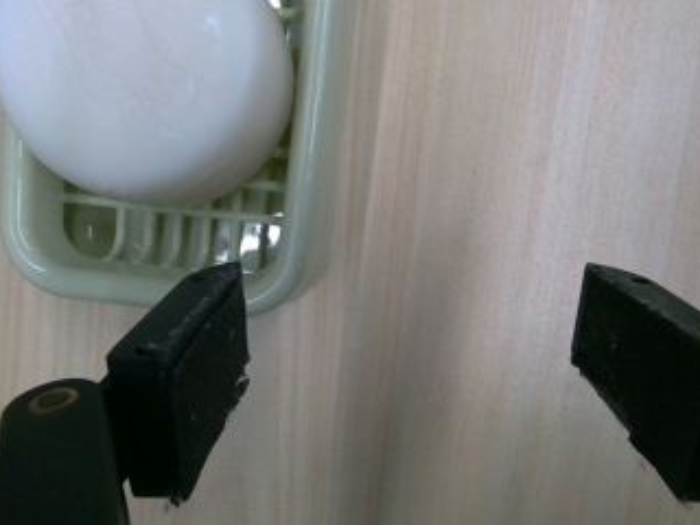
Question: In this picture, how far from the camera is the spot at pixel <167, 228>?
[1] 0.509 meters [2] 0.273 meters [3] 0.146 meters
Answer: 3

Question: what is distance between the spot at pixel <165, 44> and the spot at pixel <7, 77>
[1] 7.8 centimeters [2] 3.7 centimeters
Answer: 2

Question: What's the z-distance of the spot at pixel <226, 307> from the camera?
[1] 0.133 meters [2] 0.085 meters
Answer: 2

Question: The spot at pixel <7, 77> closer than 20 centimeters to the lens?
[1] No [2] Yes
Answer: 2

